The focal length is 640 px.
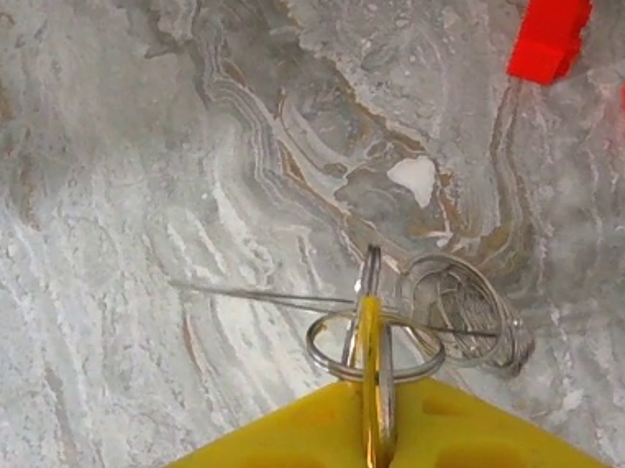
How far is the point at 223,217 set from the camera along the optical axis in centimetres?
27.3

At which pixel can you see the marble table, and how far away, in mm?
(89,107), 293 mm

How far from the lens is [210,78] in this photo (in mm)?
287

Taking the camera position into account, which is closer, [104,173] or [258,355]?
[258,355]

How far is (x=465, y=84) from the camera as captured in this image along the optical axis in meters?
0.267

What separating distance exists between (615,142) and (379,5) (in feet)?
0.390

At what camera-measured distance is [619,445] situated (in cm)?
23.3

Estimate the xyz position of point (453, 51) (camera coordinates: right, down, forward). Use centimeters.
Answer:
(6.2, -8.0, 27.1)

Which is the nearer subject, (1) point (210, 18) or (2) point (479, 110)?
(2) point (479, 110)

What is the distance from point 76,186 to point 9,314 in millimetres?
59

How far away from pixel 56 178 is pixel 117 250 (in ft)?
0.146

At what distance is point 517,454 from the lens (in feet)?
0.232

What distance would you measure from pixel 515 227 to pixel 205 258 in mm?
127

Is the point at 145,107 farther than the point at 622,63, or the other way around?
the point at 145,107

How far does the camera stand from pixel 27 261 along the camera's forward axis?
284 millimetres

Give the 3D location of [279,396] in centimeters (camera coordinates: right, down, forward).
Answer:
(-1.2, 6.2, 25.7)

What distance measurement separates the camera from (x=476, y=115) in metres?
0.264

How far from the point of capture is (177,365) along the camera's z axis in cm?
26.5
